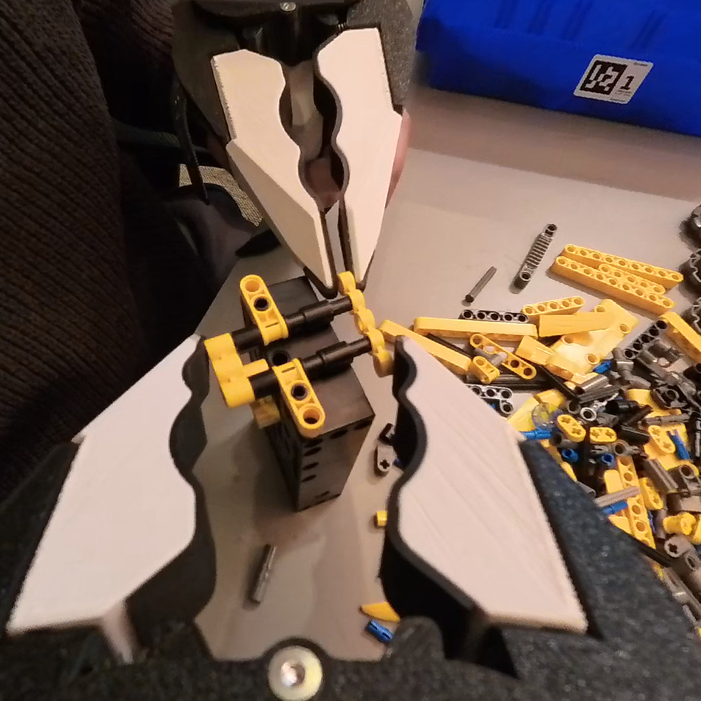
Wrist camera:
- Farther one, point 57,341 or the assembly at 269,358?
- My answer is point 57,341.
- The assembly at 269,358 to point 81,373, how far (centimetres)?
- That's roughly 12.8 cm.
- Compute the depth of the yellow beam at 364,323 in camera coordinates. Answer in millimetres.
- Its depth is about 150 mm.
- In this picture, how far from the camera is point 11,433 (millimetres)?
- Approximately 184 mm.
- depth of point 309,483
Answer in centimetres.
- The camera is 17.7 cm from point 309,483.
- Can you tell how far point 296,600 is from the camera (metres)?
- It's about 0.197 m away.
